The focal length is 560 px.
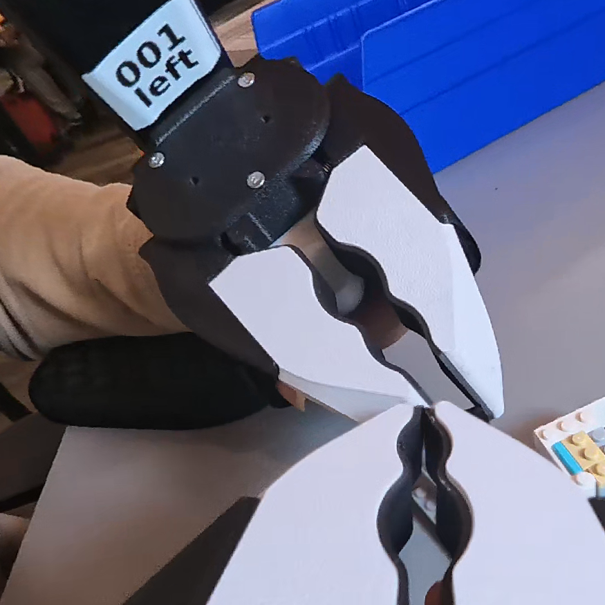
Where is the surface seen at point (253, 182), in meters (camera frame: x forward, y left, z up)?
(0.194, 0.012, 0.034)

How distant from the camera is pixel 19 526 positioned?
1.113 ft

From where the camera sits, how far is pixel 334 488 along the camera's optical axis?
0.309 feet

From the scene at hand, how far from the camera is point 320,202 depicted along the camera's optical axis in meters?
0.202

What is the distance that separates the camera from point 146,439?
0.318 meters

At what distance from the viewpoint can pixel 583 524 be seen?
7.6cm

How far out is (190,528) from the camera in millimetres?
251

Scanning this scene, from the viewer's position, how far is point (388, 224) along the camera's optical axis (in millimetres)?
170

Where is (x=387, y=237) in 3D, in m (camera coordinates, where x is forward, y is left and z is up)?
(0.168, -0.026, 0.017)

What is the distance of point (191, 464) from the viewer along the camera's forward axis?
0.938 ft

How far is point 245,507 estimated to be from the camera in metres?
0.093
